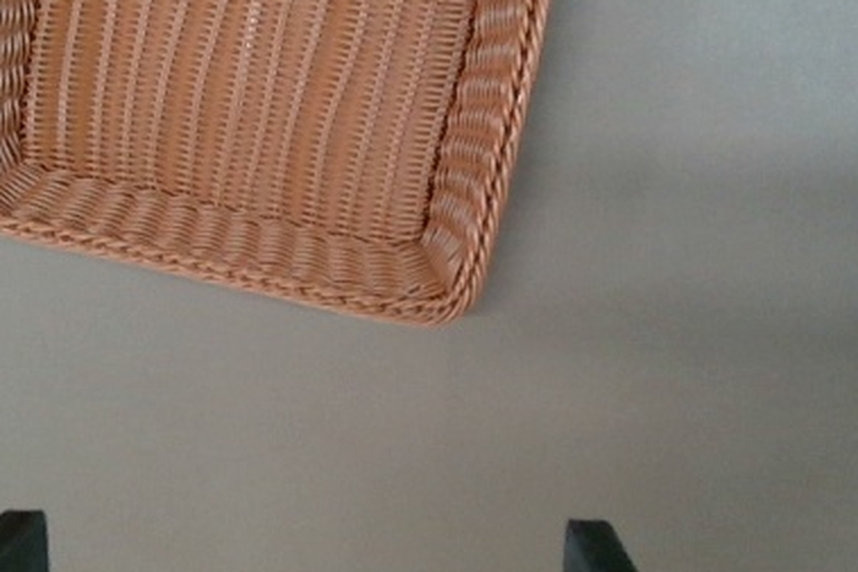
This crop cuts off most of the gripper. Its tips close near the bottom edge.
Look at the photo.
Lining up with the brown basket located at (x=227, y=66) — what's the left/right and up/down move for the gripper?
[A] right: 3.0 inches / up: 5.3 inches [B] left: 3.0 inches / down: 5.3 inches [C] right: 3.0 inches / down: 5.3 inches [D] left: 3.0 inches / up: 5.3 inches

D

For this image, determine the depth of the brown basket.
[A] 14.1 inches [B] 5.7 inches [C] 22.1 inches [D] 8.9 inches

C

